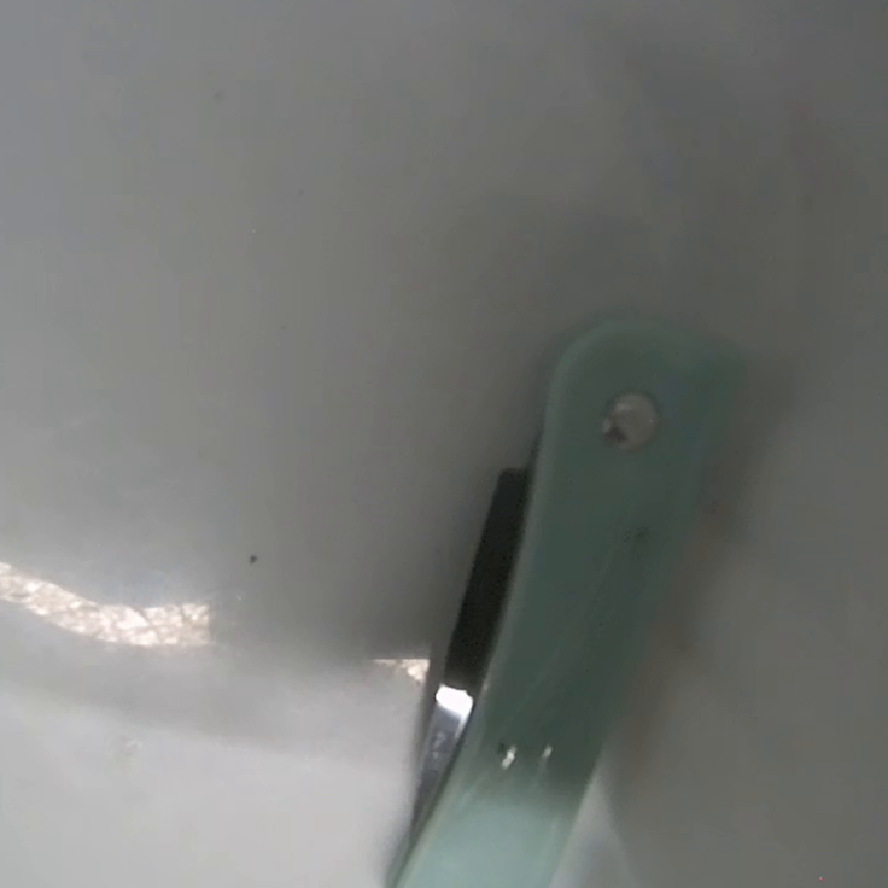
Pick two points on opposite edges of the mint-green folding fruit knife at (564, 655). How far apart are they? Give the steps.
Actual size ≈ 2.3 cm
Opposite edges: (458, 619), (628, 677)
Size in the image = √((628 - 458)² + (677 - 619)²) = 180 px
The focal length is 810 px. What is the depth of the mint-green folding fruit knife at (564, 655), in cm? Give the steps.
Depth = focal length · actual size / size in the image = 810 · 2.3 / 180 = 10.3 cm
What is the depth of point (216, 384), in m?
0.100
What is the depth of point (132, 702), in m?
0.117
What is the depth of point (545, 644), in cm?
10.2
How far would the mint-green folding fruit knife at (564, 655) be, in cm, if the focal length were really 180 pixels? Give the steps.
Depth = focal length · actual size / size in the image = 180 · 2.3 / 180 = 2.3 cm
